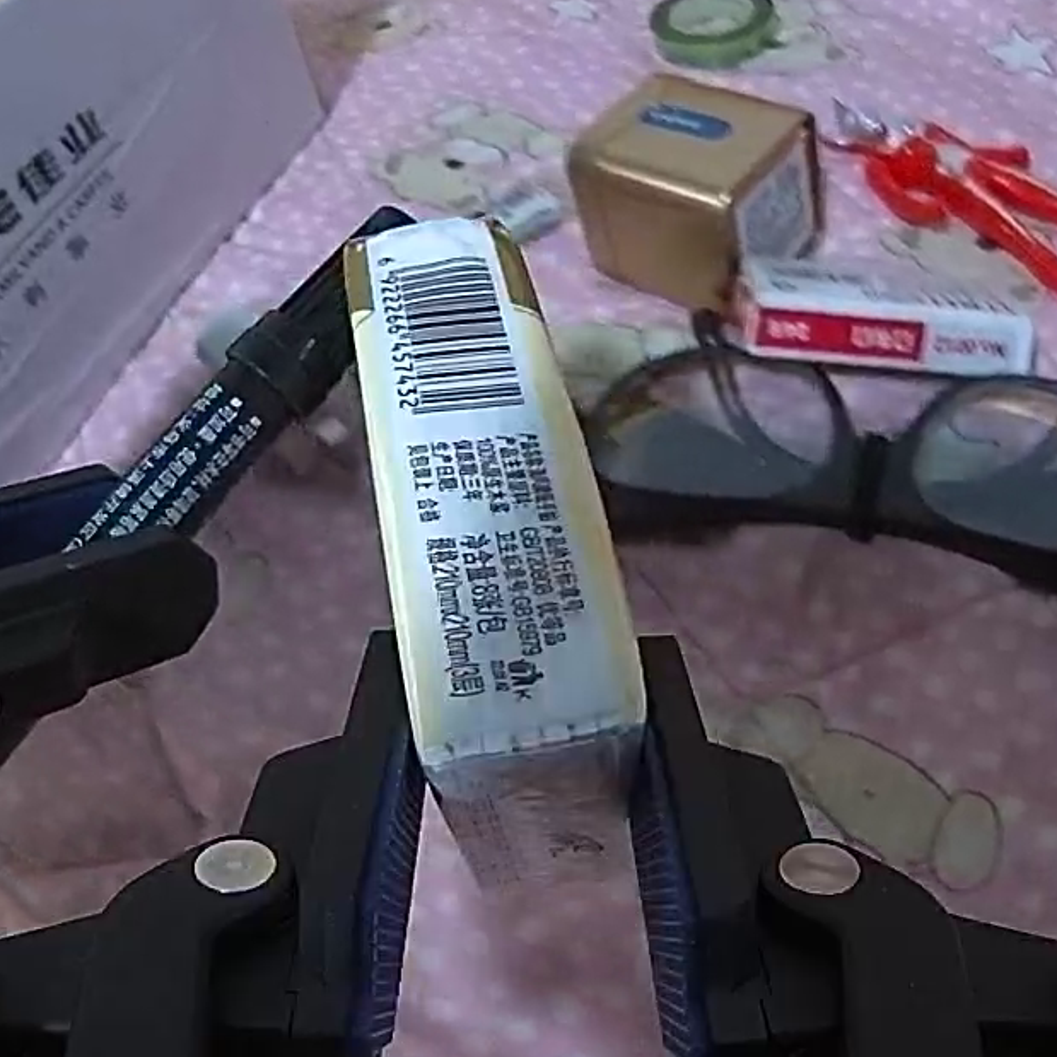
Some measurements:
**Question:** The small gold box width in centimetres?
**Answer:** Around 7.2 cm, I'd say.

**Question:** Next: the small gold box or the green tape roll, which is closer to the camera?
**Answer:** Pretty sure it's the small gold box.

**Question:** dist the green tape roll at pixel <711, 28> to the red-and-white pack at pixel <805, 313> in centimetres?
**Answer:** ~19.0 cm

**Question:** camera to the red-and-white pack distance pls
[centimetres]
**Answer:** It's about 22.9 cm away.

